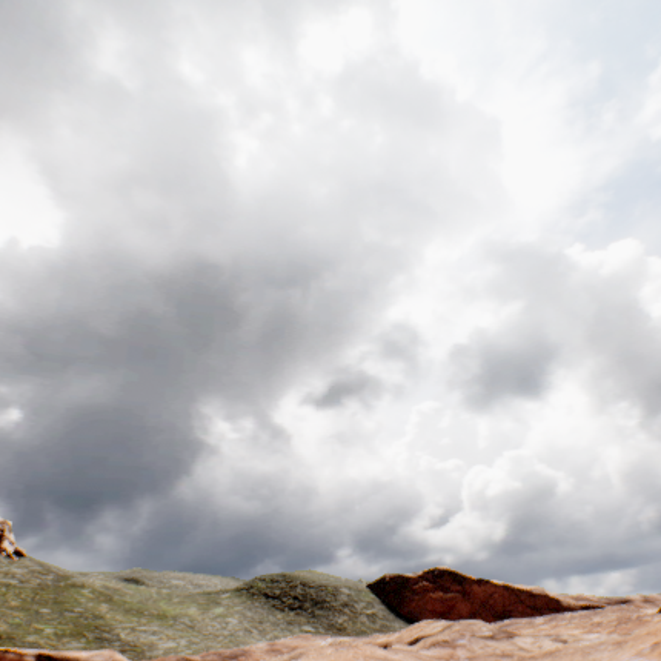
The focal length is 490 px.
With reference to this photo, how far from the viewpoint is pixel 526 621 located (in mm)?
41881

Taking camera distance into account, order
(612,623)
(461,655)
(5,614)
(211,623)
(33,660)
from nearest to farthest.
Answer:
(461,655)
(33,660)
(612,623)
(5,614)
(211,623)

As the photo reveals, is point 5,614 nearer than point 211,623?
Yes

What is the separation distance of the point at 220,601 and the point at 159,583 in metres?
30.6

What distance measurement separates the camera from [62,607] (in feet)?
151

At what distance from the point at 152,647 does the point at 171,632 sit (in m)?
4.87

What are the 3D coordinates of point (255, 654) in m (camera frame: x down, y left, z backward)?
(24.53, 5.39, -37.33)

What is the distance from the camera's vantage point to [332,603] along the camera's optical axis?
178ft

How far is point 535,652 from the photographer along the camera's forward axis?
74.6ft

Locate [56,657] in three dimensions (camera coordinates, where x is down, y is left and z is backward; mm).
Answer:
(19471, 16039, -30046)

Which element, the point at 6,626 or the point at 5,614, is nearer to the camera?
the point at 6,626

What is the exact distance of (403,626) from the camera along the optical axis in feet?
175

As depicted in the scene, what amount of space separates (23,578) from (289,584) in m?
28.4

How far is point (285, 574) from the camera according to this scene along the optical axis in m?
65.3

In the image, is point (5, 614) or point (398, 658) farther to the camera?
point (5, 614)

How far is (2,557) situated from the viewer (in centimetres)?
5961

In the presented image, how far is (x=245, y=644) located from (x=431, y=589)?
26.3m

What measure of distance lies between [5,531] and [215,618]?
3485 cm

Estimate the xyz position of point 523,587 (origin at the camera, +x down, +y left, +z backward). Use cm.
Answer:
(3117, -2342, -5763)

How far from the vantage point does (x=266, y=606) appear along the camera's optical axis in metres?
54.9

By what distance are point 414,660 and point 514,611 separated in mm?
42515

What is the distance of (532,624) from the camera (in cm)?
4069

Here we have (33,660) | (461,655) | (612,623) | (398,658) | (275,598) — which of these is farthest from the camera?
(275,598)
